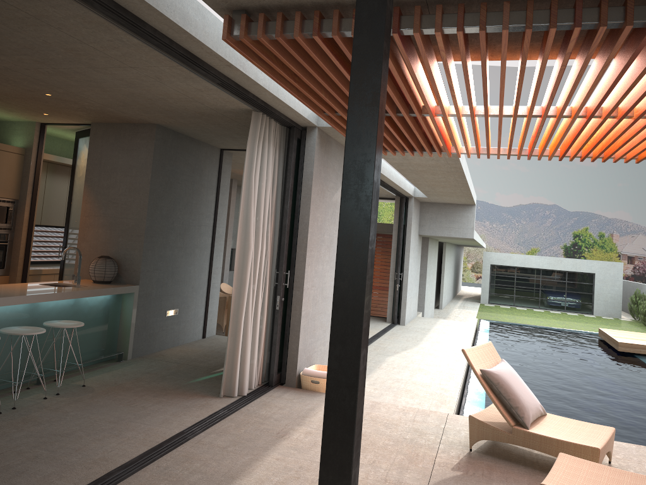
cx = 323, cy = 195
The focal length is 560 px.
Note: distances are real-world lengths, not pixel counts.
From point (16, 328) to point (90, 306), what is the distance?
1.27 meters

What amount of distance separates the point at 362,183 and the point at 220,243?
7123mm

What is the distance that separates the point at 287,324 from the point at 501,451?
260 cm

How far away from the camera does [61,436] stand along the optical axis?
424 cm

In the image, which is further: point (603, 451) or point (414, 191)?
point (414, 191)

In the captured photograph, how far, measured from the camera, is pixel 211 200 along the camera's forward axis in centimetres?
858

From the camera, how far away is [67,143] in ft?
30.4

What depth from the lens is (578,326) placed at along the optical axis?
74.5ft

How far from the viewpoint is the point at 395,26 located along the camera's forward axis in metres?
2.95

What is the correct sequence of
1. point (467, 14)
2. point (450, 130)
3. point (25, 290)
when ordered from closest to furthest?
point (467, 14) < point (450, 130) < point (25, 290)

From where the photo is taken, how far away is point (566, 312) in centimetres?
2861

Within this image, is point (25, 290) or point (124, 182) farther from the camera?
point (124, 182)

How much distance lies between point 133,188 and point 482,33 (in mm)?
5402

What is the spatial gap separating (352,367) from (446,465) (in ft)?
9.38

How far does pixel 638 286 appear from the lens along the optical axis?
29024 millimetres

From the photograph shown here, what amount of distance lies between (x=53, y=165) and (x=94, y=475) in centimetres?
596

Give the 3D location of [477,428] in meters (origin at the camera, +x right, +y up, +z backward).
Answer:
(1.30, -1.95, -4.67)

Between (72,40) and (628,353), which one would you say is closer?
(72,40)

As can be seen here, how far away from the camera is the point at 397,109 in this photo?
4.90m

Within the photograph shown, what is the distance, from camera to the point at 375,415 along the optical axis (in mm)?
5475

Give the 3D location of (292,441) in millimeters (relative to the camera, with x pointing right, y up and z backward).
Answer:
(-252, -2020, -4592)

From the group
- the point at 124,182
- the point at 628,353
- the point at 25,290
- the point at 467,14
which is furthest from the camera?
the point at 628,353

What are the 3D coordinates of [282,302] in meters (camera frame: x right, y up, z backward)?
(-0.45, -1.21, -6.28)
